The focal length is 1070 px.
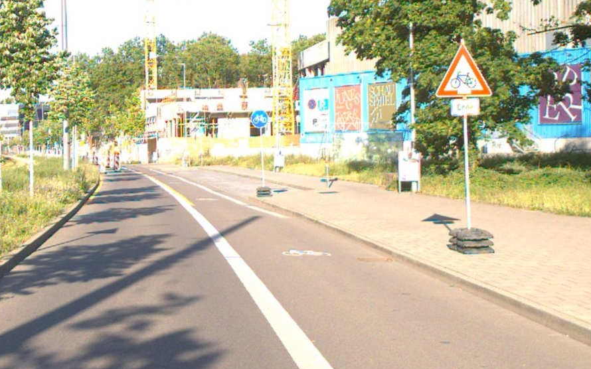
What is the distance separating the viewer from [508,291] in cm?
1164

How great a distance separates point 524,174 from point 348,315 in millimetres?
24995

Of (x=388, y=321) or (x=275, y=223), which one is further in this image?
(x=275, y=223)

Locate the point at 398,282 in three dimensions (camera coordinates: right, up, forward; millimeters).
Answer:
(1239, -1137, 13340)

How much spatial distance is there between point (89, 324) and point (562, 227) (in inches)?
472

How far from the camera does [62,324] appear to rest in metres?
9.40

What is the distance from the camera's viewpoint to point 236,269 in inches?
569

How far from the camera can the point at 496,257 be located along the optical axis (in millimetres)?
14855

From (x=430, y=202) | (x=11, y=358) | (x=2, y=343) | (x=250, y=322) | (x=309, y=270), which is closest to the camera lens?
(x=11, y=358)

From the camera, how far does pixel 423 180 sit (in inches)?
1376

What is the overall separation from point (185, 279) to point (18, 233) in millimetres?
5618

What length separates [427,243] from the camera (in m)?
17.4

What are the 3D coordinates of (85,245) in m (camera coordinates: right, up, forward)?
(-3.44, -0.95, 17.39)

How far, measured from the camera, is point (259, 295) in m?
11.8

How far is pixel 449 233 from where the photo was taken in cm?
1900

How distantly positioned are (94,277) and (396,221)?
10.2m

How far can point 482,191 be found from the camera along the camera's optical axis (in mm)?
29292

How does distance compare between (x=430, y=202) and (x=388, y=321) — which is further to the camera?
(x=430, y=202)

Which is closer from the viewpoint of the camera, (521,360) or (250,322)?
(521,360)

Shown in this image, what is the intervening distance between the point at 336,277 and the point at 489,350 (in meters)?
4.96

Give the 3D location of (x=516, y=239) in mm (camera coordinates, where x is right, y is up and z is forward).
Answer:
(3434, -823, 17275)

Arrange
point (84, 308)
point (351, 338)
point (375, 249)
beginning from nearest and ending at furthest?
point (351, 338) < point (84, 308) < point (375, 249)

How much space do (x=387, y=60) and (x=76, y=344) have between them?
2719cm
